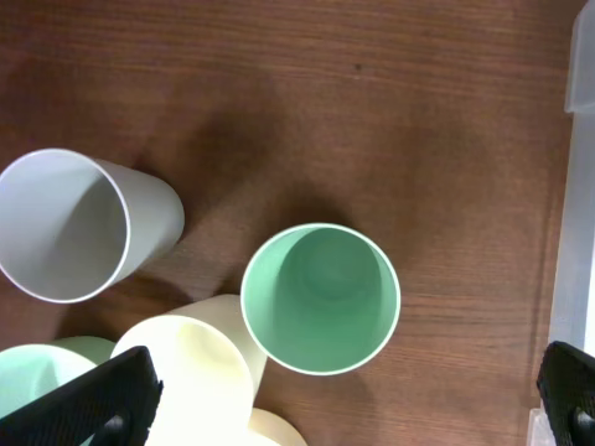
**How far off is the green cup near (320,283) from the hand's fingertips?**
18.7 cm.

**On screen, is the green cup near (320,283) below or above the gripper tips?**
Above.

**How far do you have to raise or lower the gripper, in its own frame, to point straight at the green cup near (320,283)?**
Down: 8.8 cm.

